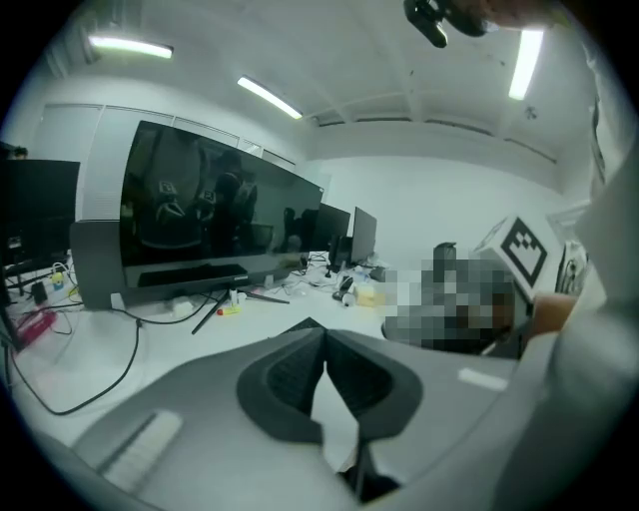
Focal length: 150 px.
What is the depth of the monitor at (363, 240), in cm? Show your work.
Physical size ≈ 37.8 cm
Endpoints: (361, 260), (366, 213)
Apparent size = √((366 - 361)² + (260 - 213)²) = 47 px
Distance = focal length × physical size / apparent size = 150 × 37.8 / 47 = 120.6 cm
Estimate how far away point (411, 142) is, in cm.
214.6
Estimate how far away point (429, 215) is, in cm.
203.4
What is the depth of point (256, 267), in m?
0.47
